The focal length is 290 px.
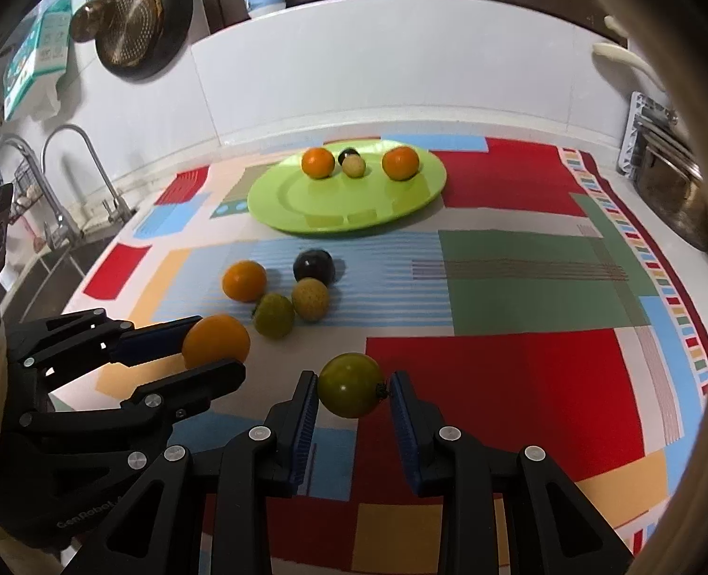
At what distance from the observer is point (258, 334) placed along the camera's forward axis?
19.3 centimetres

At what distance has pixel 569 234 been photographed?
0.736ft

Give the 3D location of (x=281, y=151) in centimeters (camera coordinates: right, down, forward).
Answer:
(-11.2, -21.1, 40.6)

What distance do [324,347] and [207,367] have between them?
82 mm

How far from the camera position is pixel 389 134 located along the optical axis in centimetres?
38.5

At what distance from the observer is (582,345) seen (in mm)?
149

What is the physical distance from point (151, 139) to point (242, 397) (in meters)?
0.543

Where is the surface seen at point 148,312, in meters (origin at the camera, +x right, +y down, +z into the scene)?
(-0.197, 0.022, 0.227)

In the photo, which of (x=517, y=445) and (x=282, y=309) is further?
(x=282, y=309)

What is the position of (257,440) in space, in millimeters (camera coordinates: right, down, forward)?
(-27, 42, 70)

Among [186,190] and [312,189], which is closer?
[312,189]

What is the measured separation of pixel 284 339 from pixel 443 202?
20.2cm

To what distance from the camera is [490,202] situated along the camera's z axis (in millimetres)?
269

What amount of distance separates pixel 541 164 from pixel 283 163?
0.356 metres

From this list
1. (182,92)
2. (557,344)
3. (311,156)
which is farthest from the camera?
(182,92)

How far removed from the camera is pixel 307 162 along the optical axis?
316mm

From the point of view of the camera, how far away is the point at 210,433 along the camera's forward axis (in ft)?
0.476

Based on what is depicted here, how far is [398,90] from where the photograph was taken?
0.348m

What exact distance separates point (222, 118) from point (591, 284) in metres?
0.544

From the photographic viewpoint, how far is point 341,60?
318mm

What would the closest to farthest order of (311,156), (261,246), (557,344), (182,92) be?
(557,344) → (261,246) → (311,156) → (182,92)

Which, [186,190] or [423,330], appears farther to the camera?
[186,190]

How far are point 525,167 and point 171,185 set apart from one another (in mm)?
566
